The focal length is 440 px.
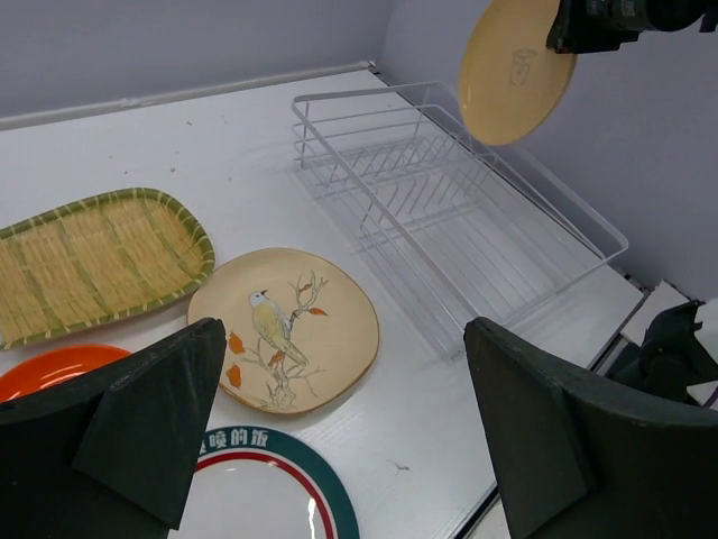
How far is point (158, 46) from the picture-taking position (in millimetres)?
652

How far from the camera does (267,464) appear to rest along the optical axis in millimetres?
387

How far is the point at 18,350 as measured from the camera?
1.298 ft

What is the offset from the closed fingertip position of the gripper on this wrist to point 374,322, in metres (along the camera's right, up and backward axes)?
(0.019, -0.037, -0.349)

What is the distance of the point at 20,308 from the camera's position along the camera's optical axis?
0.398 meters

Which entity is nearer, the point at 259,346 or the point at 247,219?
the point at 259,346

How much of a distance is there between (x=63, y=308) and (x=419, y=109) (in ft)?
2.427

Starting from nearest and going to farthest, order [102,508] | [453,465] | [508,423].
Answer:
[102,508]
[508,423]
[453,465]

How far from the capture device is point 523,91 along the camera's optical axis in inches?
20.59

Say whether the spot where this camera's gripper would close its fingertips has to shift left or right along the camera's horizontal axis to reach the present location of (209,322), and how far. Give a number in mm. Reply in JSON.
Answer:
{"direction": "left", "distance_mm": 42}

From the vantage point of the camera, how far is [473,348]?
0.466ft

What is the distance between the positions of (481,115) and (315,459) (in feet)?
1.511

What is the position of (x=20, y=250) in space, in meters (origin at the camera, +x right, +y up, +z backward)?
(-0.339, 0.025, -0.431)

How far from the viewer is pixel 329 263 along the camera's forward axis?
53.0 centimetres

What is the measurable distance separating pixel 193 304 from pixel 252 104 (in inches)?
16.99

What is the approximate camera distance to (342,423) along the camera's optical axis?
1.435 feet

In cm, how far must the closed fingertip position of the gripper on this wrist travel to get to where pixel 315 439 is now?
30.8

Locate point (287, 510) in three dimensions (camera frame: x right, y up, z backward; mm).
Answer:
(-63, -199, -371)

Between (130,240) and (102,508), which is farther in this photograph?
(130,240)

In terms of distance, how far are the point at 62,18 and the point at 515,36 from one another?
1.865ft

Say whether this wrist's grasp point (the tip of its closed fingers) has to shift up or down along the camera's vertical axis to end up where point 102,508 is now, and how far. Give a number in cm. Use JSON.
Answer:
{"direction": "down", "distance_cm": 2.7}

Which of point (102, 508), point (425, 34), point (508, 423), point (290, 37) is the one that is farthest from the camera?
point (425, 34)

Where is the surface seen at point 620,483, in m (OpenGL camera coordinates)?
(0.037, -0.029, -0.062)

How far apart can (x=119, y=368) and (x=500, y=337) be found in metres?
0.094

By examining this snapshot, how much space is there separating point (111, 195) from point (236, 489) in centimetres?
34.6

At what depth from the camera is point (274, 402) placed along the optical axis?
41.6cm

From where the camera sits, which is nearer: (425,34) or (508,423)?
(508,423)
